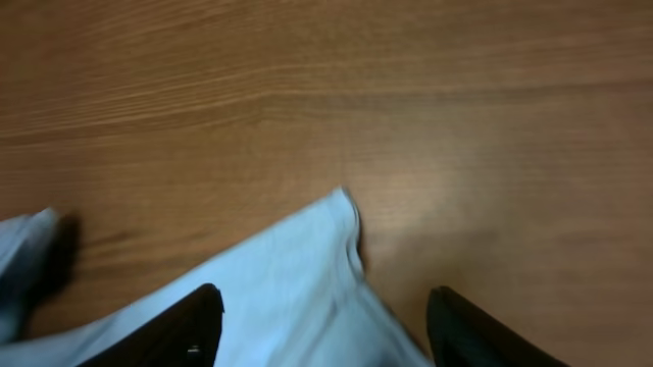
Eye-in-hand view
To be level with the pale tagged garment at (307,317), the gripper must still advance 9cm.
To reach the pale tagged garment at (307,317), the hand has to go left.
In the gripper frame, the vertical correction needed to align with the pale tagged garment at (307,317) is 10cm down.
